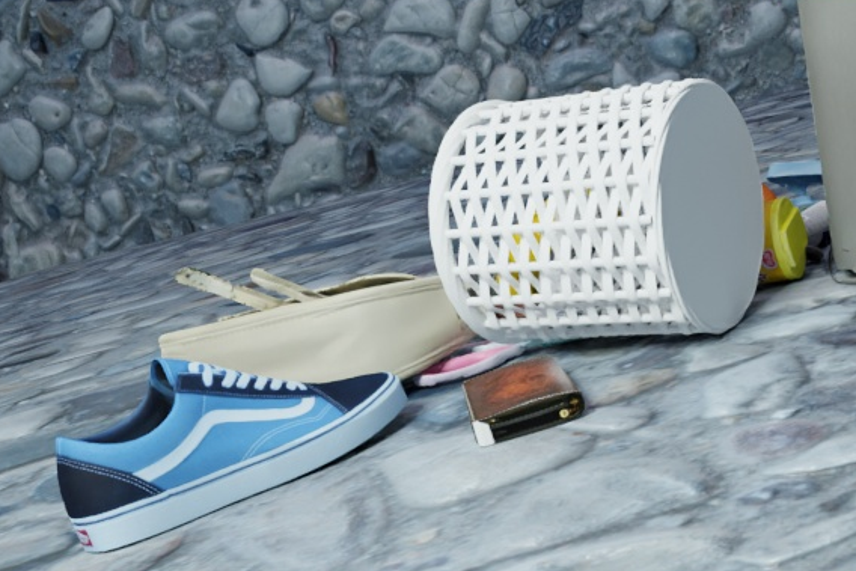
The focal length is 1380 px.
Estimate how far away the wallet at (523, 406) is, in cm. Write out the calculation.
Edge pixels: (472, 426), (582, 392)
Real size ~ 7.7 cm
Size in pixels = sqrt((582 - 472)**2 + (426 - 392)**2) = 115 px
Distance from the camera = focal length * real size / size in pixels = 1380 * 7.7 / 115 = 92.4 cm
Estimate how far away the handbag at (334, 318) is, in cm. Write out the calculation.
Edge pixels: (163, 334), (468, 342)
Real size ~ 24.6 cm
Size in pixels = sqrt((468 - 163)**2 + (342 - 334)**2) = 305 px
Distance from the camera = focal length * real size / size in pixels = 1380 * 24.6 / 305 = 111.3 cm
